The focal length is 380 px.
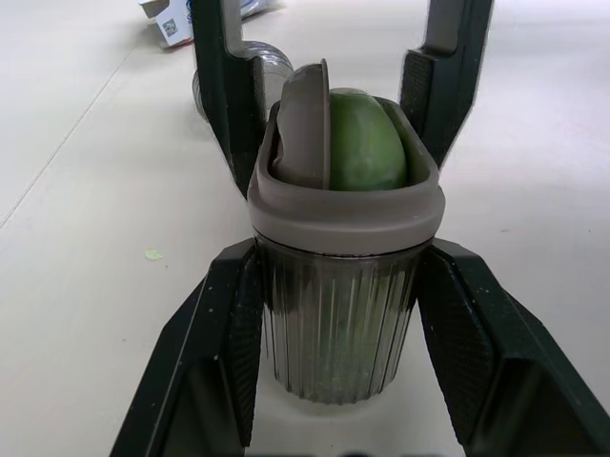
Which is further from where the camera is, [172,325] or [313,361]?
[313,361]

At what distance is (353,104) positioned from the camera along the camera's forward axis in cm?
8.0

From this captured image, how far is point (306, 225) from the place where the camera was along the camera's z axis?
72 mm

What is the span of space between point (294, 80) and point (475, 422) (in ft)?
0.258

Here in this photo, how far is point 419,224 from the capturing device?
74mm

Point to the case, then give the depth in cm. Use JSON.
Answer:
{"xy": [338, 285], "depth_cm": 7.8}

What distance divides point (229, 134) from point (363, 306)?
53mm

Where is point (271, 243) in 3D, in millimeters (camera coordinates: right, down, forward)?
(-7, 3, 80)

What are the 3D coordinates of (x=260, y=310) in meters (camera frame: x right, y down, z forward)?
(-0.011, 0.020, 0.090)

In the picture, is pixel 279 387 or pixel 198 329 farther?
pixel 279 387

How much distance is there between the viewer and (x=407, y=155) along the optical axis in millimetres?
87

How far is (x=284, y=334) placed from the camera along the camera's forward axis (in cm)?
9.5

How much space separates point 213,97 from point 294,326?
0.194 ft

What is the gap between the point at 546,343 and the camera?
0.060 meters

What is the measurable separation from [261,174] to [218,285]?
0.97 inches

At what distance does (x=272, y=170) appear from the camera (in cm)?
8.5

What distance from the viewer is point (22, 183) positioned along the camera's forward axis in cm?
21.3
